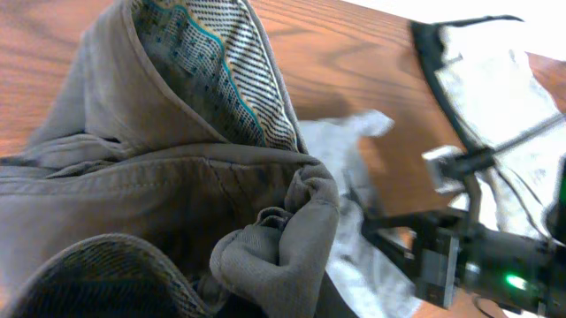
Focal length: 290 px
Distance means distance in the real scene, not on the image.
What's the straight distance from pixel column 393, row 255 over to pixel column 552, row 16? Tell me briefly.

Around 56.4 cm.

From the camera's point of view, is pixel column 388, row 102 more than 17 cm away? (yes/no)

yes

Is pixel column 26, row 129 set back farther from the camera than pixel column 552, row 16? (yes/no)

no

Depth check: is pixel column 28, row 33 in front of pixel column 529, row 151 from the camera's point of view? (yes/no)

yes

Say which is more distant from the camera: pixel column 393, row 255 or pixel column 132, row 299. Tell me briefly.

I think pixel column 393, row 255.

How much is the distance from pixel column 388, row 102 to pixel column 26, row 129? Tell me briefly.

Around 39.3 cm, point to point.

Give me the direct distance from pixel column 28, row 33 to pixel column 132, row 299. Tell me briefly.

It's about 26.7 cm.

